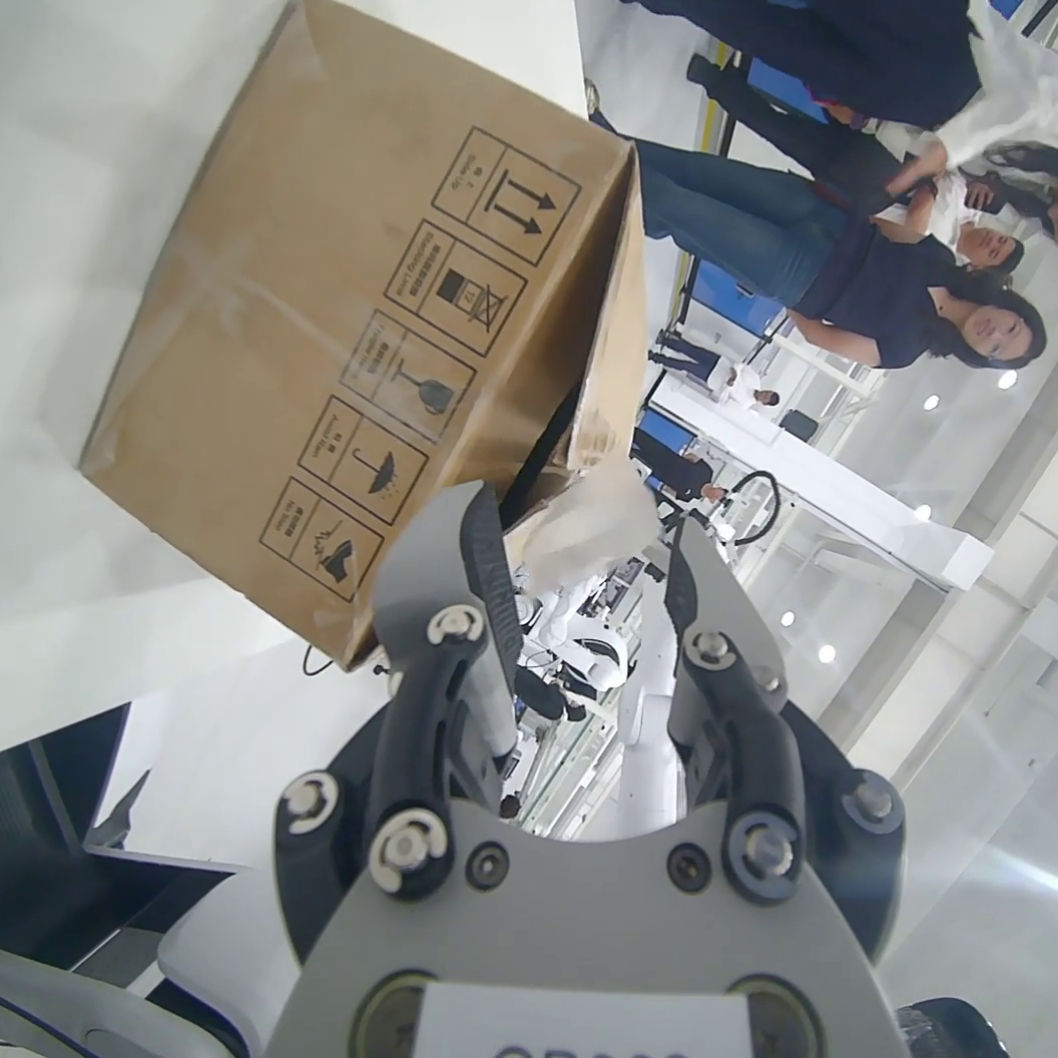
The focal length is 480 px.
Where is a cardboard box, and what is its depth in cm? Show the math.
Pixel: (356, 330)
Edge pixels: (268, 613), (523, 89)
Span in pixels = √((523 − 268)² + (613 − 89)²) = 583 px
Actual span ≈ 23.3 cm
Depth = focal length × actual span ÷ span in pixels = 480 × 23.3 ÷ 583 = 19.2 cm
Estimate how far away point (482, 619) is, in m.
0.09
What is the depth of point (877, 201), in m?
1.38
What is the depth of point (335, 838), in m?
0.06
